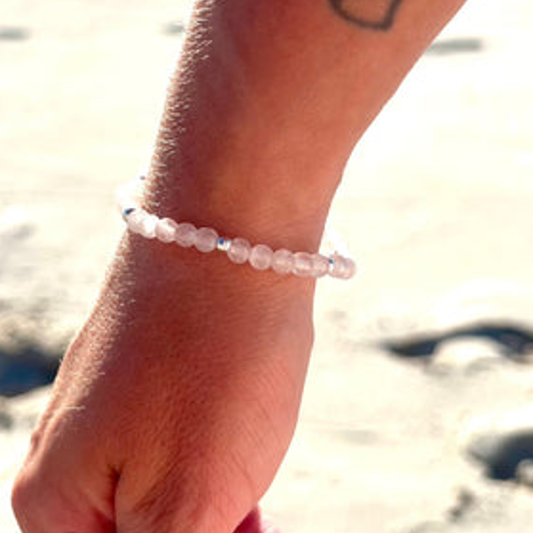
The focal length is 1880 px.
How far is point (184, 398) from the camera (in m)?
0.486
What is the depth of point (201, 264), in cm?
48.9
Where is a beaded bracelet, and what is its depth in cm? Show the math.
Pixel: (232, 243)
Edges: (121, 213), (352, 276)
Size in the image = sqrt((352 - 121)^2 + (276 - 213)^2) = 239 px
Real size: about 6.3 cm
Distance = focal length * real size / size in the image = 1880 * 6.3 / 239 = 49.6 cm
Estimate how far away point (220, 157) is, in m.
0.487
